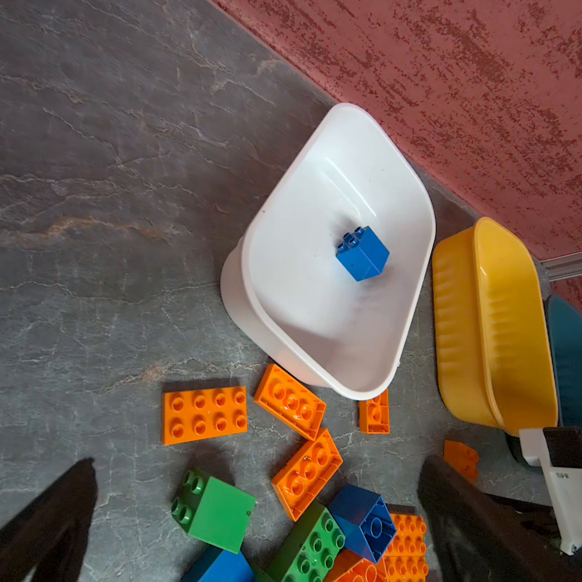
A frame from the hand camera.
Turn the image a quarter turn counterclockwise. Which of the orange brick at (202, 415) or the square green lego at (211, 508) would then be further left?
the orange brick
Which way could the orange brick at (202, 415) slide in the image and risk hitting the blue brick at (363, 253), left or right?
right
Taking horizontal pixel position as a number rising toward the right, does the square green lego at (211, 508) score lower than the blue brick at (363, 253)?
yes
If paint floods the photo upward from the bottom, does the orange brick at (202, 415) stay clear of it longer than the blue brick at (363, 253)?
no
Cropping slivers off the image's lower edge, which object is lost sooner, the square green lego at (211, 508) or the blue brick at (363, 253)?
the square green lego
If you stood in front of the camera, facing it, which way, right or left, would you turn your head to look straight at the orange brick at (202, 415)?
right
